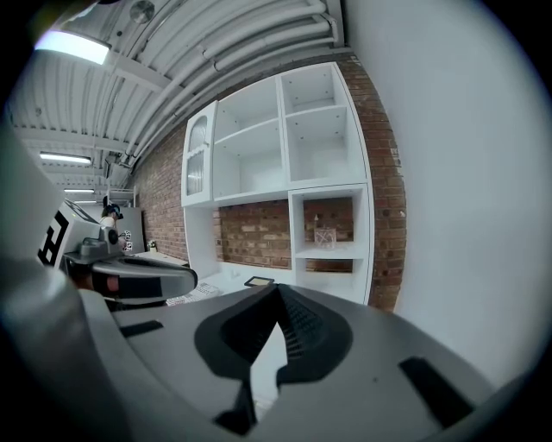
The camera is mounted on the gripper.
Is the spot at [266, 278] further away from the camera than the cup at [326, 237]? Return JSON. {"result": true}
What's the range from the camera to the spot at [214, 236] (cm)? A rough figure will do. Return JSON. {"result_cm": 99}
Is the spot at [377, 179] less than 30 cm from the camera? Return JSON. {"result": false}
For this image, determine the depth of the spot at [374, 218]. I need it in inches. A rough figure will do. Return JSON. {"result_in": 25}
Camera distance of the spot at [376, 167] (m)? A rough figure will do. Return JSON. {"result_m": 0.62}
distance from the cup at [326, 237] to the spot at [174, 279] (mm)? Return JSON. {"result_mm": 485}
